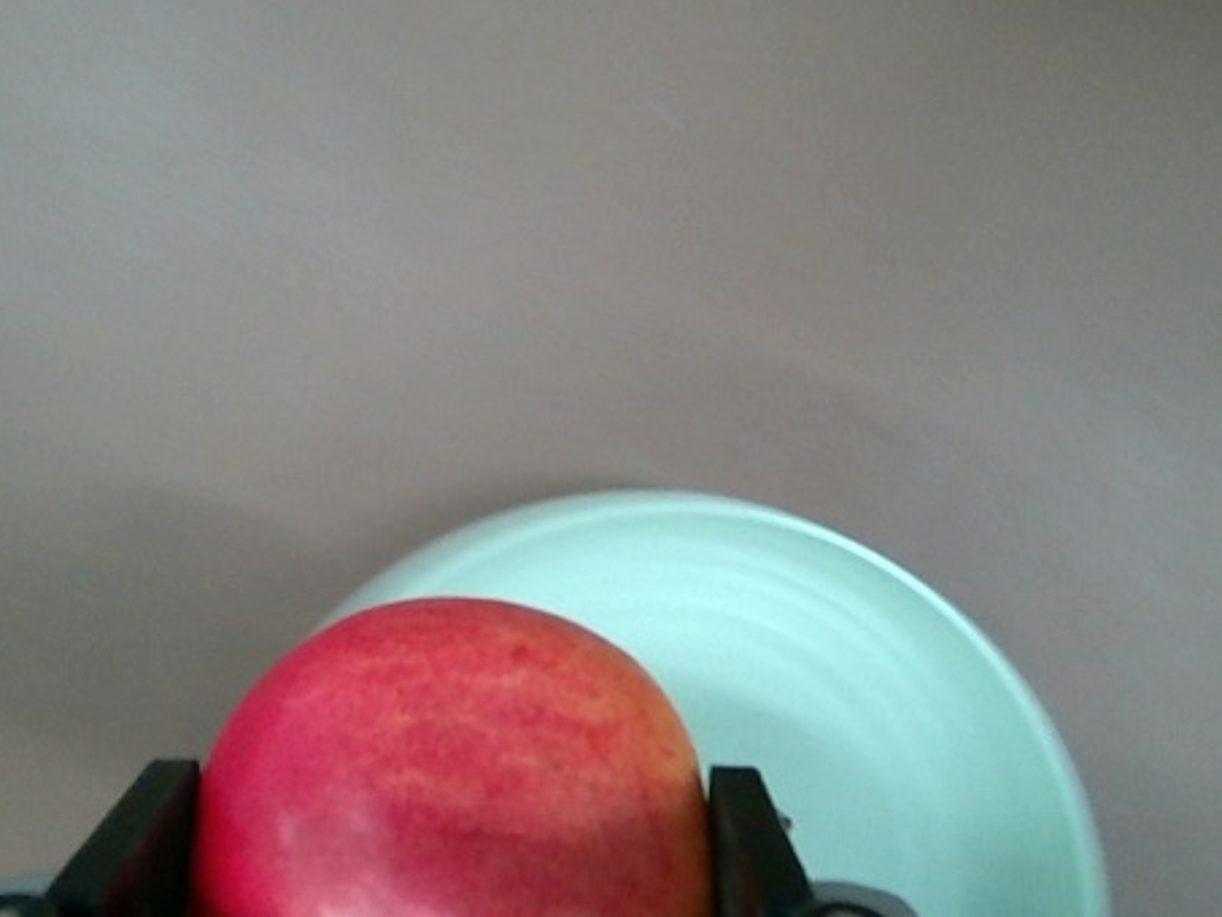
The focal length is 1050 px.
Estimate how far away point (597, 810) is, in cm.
13.7
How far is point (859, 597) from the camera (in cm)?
27.3
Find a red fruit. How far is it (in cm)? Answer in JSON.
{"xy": [454, 845], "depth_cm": 13.1}
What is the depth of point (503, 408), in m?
0.29
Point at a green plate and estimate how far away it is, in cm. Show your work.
Location: (813, 664)
Edge pixels: (485, 519), (1101, 860)
Size in pixels = √((1101 - 485)² + (860 - 519)²) = 704 px
Physical size ≈ 17.7 cm
Depth = focal length × physical size / size in pixels = 1050 × 17.7 / 704 = 26.4 cm
